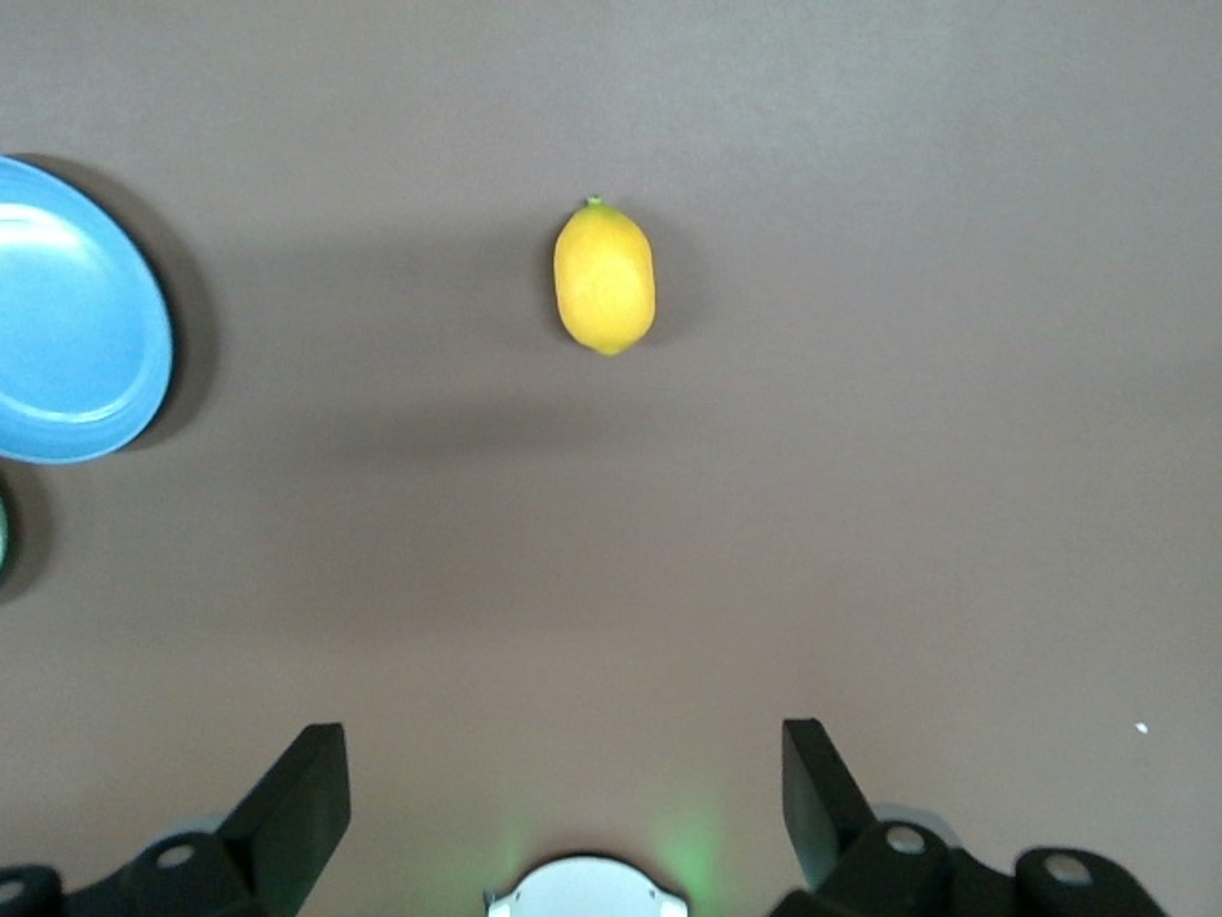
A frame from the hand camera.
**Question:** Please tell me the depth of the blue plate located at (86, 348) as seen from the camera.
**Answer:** Close to 48.8 cm.

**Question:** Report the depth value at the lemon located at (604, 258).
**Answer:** The lemon located at (604, 258) sits about 41.9 cm away.

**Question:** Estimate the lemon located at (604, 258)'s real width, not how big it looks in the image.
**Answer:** Probably around 5.6 cm.

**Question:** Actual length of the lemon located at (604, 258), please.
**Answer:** around 8.8 cm

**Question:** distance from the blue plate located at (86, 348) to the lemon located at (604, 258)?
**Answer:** It's about 35.5 cm.

